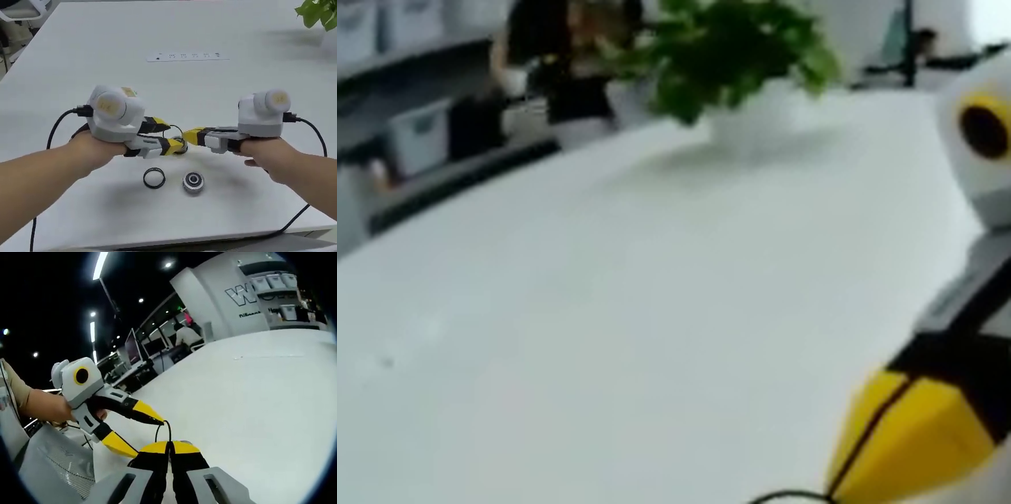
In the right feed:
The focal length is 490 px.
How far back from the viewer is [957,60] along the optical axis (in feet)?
9.887

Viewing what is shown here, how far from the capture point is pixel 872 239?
409mm

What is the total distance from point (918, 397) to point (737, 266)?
28.6 cm

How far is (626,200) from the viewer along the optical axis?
66.8 cm

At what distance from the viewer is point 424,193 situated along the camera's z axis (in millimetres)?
2273

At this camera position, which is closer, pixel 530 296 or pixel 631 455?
pixel 631 455

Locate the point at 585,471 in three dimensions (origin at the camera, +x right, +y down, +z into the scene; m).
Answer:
(-0.051, 0.106, 0.229)

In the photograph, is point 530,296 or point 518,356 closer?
point 518,356

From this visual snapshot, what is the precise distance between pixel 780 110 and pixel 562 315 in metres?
0.535

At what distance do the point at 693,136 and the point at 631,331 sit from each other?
0.774 meters

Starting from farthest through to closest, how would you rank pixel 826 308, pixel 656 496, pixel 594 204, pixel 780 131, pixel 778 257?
pixel 780 131 → pixel 594 204 → pixel 778 257 → pixel 826 308 → pixel 656 496

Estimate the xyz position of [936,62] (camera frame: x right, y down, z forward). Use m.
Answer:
(1.813, -1.471, 3.045)

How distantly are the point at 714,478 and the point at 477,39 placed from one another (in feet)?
7.035

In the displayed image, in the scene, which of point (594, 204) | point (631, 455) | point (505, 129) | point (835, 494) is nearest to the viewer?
point (835, 494)

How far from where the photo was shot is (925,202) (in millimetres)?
477

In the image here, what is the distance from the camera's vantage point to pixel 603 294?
0.408 metres

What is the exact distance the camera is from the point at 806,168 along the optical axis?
666 millimetres

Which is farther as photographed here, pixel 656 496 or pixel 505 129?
pixel 505 129

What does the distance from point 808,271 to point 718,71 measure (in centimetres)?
45.1

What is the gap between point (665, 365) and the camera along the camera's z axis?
0.298 meters

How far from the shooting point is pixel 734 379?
27.1 centimetres

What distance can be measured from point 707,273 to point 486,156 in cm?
191.4

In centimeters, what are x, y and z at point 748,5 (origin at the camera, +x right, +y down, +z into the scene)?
(8.9, -38.5, 69.2)
